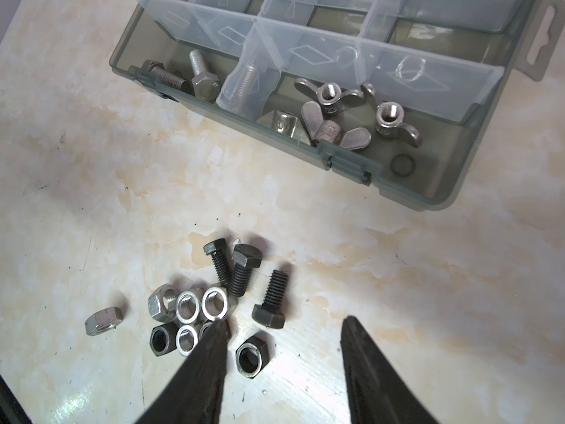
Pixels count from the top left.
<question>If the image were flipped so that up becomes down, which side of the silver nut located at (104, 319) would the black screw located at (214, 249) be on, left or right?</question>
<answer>right</answer>
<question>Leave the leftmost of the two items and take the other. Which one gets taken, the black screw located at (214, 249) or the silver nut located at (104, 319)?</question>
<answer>the black screw</answer>
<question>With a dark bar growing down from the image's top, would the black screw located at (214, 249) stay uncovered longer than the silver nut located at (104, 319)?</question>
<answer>no</answer>
